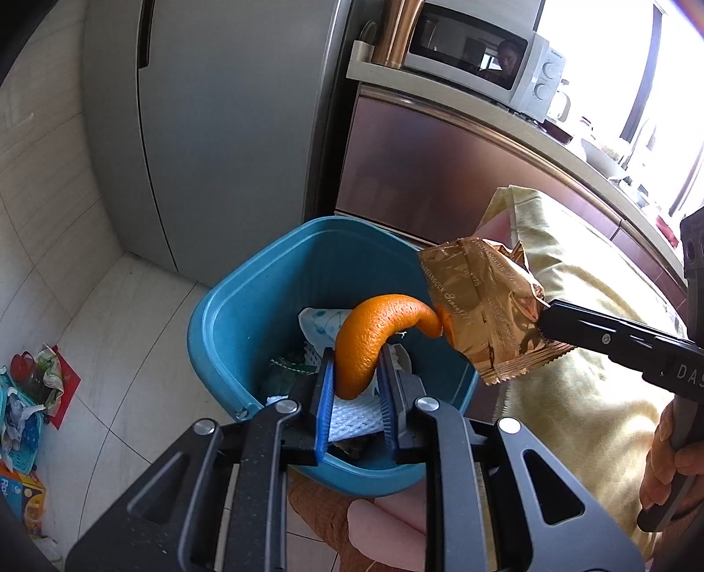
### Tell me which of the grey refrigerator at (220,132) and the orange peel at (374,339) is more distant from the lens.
The grey refrigerator

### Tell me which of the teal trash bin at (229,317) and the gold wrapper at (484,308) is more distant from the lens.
The teal trash bin

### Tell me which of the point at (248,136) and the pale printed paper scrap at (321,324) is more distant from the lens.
The point at (248,136)

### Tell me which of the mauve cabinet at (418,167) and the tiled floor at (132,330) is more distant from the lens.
The tiled floor

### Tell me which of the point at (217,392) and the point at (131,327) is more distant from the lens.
The point at (131,327)

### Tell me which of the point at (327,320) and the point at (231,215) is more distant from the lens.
The point at (231,215)

